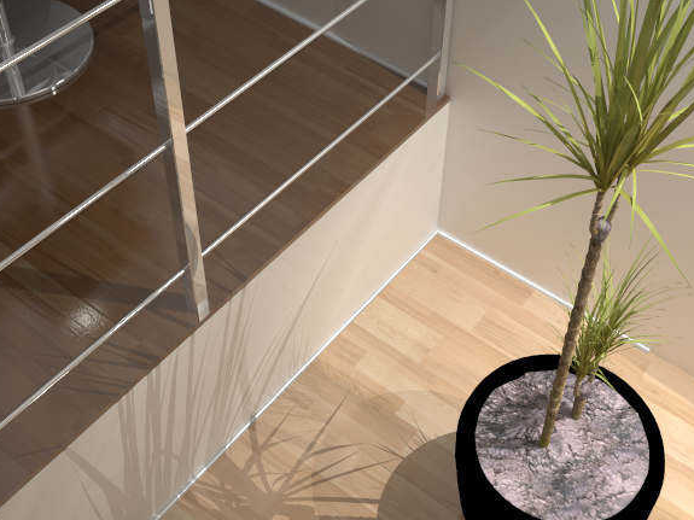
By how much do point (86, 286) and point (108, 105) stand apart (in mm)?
501

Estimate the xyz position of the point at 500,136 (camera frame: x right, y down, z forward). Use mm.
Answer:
(342, -274, 2328)

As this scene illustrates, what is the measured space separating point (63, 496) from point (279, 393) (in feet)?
2.00

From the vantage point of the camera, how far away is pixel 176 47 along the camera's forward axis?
2.45 meters

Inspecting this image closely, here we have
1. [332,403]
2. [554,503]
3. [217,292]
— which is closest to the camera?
[554,503]

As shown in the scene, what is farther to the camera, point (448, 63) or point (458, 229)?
point (458, 229)

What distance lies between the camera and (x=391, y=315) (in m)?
2.52

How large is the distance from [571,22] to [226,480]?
1164 mm

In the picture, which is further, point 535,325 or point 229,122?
point 535,325

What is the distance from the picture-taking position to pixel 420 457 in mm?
2283

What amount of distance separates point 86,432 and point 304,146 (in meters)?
0.75

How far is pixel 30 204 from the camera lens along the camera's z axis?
6.99ft

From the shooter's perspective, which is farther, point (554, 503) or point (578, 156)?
point (554, 503)

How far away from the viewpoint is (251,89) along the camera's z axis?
7.74 ft

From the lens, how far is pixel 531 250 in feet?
8.22

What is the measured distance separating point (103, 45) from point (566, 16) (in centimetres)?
109

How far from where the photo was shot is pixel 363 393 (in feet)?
7.82

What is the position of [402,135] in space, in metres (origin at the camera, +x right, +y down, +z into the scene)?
(0.12, -0.27, 2.27)

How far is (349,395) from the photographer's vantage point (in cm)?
238

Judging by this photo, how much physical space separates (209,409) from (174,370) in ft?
0.72

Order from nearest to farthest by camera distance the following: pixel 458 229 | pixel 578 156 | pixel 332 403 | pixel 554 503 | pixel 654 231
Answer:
1. pixel 654 231
2. pixel 578 156
3. pixel 554 503
4. pixel 332 403
5. pixel 458 229

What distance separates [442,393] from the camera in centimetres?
238

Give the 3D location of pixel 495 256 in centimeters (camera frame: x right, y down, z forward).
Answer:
(37, -1, 261)
